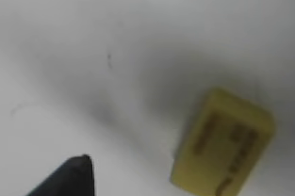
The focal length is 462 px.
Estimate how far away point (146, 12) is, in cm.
14.0
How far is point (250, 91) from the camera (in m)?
0.146
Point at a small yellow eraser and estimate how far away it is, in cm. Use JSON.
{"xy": [223, 148], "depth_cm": 14.3}
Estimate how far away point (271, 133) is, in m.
0.139
